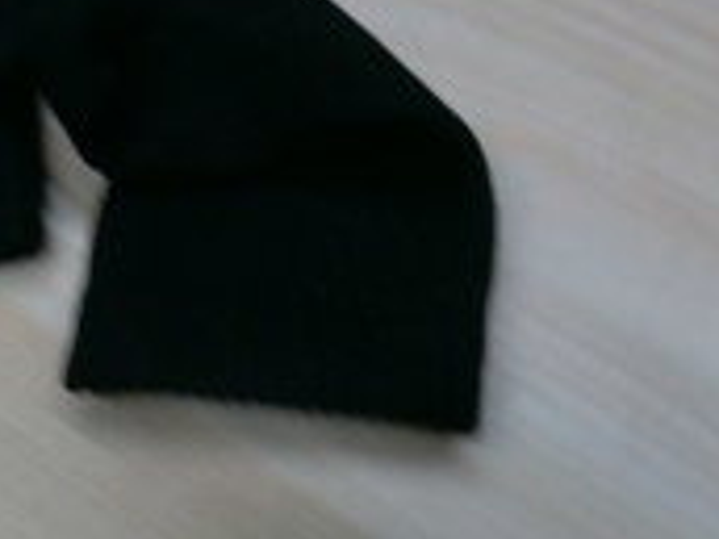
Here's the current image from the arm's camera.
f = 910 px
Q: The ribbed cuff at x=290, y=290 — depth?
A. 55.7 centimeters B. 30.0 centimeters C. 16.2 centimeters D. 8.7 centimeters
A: C. 16.2 centimeters
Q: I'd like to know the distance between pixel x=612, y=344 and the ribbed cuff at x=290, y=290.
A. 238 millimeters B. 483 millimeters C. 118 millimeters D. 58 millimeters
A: D. 58 millimeters
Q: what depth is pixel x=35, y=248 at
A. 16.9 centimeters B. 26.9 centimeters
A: A. 16.9 centimeters
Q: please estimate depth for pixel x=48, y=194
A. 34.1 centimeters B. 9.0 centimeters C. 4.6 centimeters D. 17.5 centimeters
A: D. 17.5 centimeters
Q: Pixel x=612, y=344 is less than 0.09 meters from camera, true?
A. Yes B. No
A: B. No
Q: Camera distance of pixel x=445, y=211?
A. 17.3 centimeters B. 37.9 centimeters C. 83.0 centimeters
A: A. 17.3 centimeters
